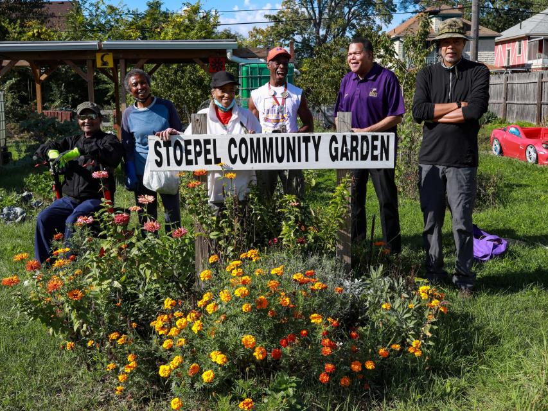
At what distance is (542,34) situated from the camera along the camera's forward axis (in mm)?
46185

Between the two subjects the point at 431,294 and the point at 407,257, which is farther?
the point at 407,257

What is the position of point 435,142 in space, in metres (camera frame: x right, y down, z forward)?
(1.22, -0.47, 4.27)

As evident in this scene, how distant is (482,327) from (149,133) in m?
2.97

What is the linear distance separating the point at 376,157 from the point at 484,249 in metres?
2.07

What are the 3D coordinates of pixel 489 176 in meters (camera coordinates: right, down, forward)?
(3.28, -0.44, 8.61)

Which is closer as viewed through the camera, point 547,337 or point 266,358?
point 266,358

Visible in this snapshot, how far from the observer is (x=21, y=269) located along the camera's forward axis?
4999mm

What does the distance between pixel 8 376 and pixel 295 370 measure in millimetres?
1663

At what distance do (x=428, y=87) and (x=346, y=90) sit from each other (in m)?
0.78

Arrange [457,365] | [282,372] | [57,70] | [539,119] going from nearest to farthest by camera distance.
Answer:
[282,372] → [457,365] → [539,119] → [57,70]

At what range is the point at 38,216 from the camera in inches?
181

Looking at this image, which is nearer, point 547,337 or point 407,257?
point 547,337

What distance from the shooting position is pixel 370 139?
372 centimetres

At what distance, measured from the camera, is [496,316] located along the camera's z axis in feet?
12.6

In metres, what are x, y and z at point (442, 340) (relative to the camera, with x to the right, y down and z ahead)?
(1.00, 0.80, 3.36)

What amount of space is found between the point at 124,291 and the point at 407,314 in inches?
65.9

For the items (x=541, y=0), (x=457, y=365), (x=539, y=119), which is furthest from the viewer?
(x=541, y=0)

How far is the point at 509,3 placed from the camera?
210 feet

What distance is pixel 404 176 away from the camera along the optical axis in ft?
26.8

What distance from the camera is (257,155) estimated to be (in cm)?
370

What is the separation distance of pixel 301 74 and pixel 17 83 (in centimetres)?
1379

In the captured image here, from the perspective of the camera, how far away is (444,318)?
367cm
